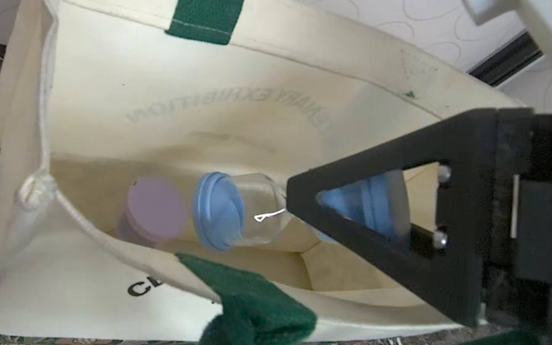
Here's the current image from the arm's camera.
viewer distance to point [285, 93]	29.8 cm
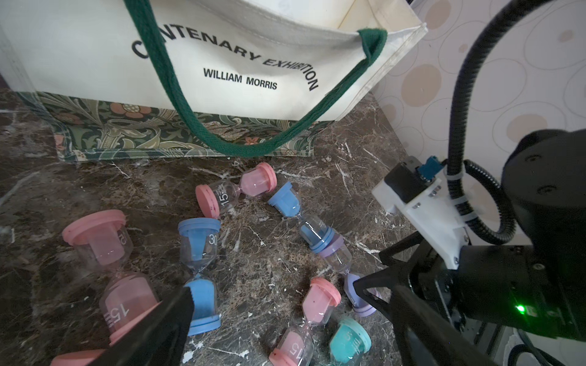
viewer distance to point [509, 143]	46.7 cm
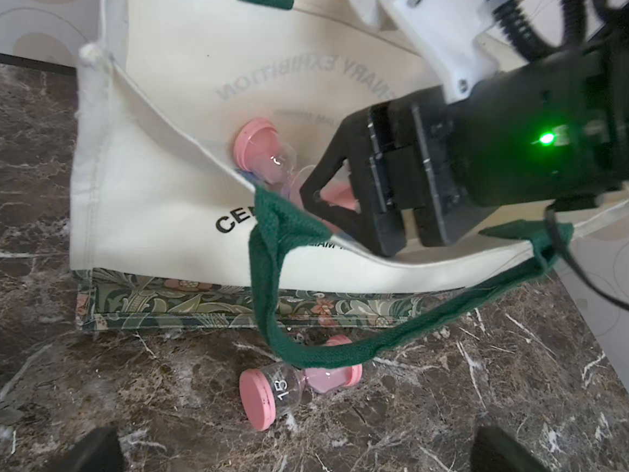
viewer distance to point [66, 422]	23.5 cm
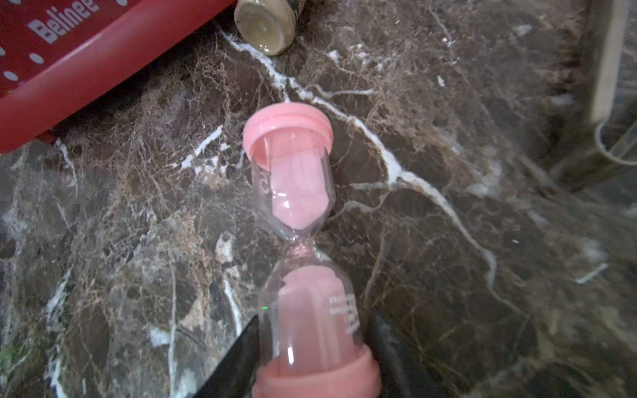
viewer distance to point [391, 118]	12.6 cm
